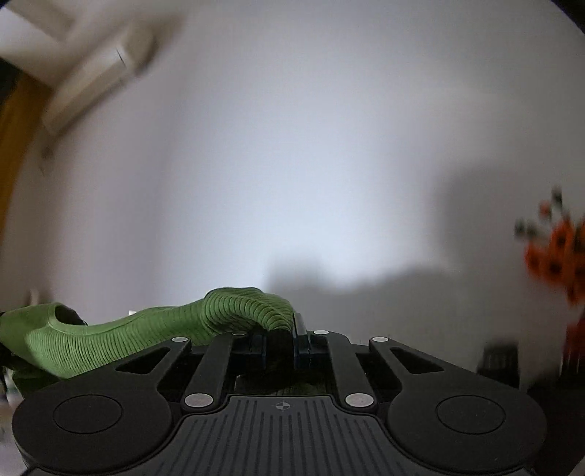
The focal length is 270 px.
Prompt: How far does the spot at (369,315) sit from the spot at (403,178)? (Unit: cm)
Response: 26.9 centimeters.

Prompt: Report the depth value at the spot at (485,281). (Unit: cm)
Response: 40.4 centimeters.

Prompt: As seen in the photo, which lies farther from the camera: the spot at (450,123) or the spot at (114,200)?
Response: The spot at (114,200).

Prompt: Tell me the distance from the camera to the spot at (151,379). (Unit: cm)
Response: 6.3 centimeters.

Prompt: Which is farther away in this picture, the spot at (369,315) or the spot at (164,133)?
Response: The spot at (164,133).

